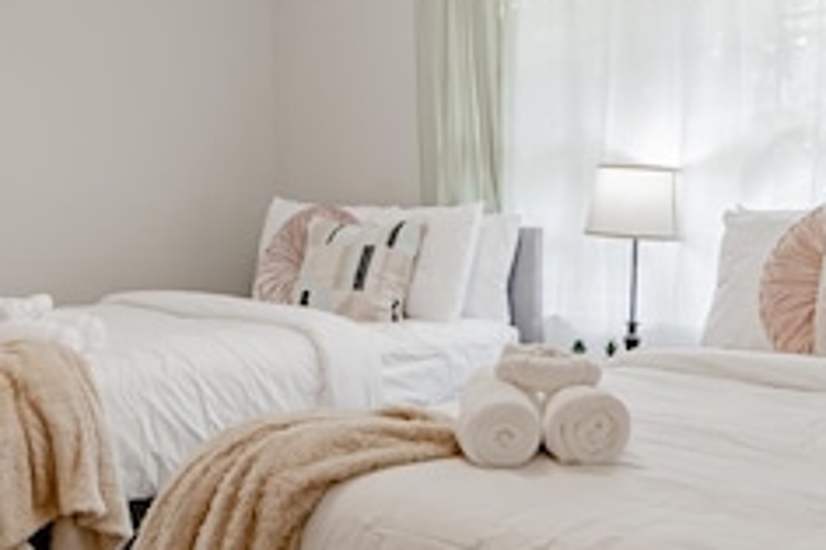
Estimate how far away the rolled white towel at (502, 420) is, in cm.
147.8
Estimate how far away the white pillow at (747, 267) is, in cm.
275.8
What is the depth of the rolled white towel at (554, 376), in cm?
160.8
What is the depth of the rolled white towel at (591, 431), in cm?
149.8
